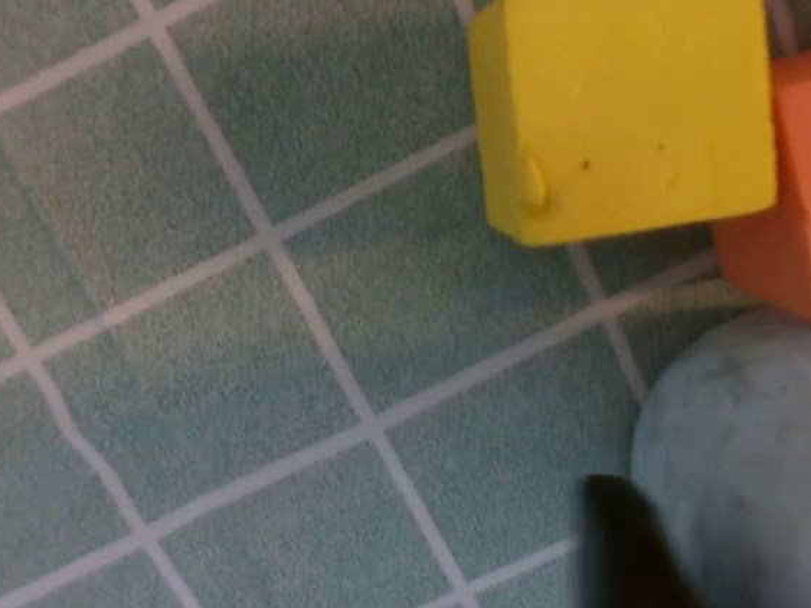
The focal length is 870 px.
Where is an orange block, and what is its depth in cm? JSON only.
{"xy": [800, 196], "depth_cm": 12.1}
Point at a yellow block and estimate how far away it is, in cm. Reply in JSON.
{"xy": [624, 100], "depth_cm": 11.7}
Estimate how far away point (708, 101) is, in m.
0.12
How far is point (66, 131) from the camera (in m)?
0.15
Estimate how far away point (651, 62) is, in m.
0.12
